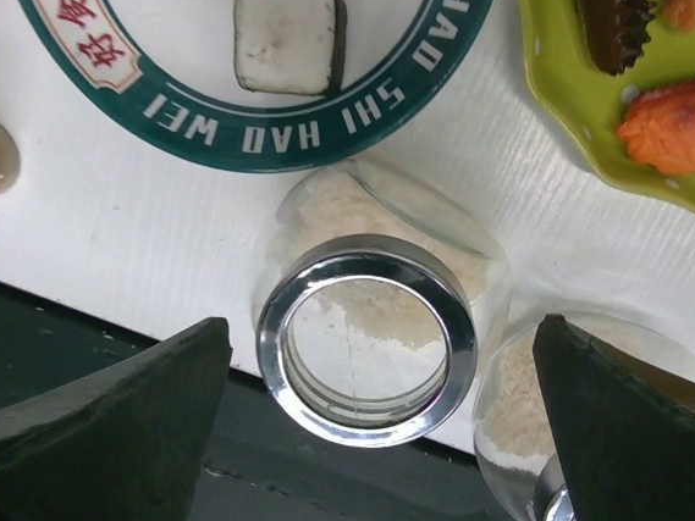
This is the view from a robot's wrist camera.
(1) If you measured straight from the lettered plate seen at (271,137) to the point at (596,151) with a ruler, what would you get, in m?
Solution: 0.138 m.
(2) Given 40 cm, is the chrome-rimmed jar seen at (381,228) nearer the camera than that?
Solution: Yes.
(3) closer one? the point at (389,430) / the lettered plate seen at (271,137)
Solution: The point at (389,430).
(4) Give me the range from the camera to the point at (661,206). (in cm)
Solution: 23.5 cm.
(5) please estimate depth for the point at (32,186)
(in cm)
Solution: 27.5 cm.
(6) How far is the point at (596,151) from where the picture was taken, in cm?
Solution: 21.1 cm.
